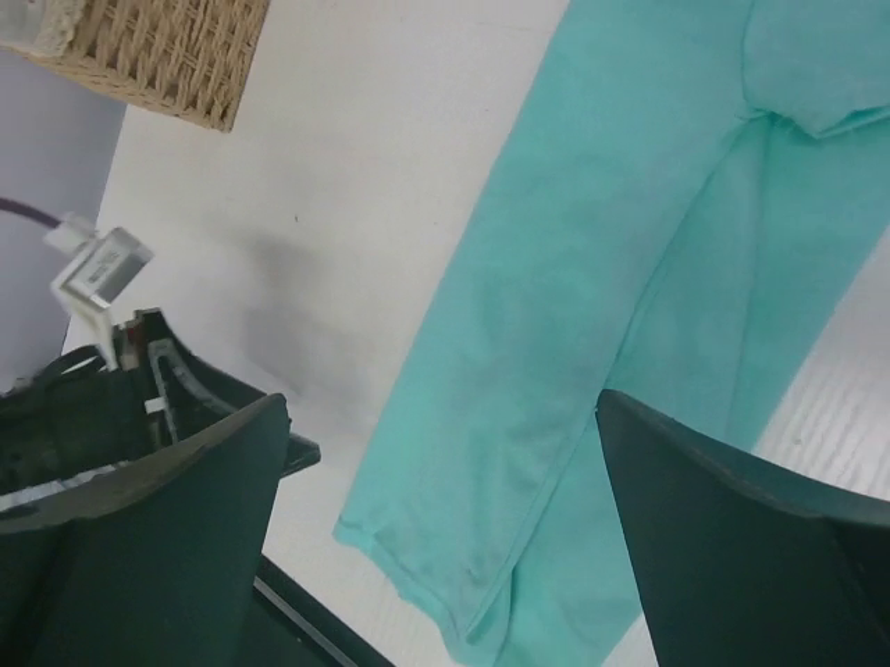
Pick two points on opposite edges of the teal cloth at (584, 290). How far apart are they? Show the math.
Actual size ≈ 21.6 cm
Endpoints: (465, 236), (788, 383)
Size in the image = sqrt((788 - 465)^2 + (383 - 236)^2) = 355 px
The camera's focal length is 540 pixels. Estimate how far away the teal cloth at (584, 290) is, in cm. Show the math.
Depth = focal length * actual size / size in the image = 540 * 21.6 / 355 = 32.9 cm
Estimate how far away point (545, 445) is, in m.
0.35
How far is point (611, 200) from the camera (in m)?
0.33
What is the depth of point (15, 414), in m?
0.28
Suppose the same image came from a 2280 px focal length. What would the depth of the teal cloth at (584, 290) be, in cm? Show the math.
Depth = focal length * actual size / size in the image = 2280 * 21.6 / 355 = 138.7 cm
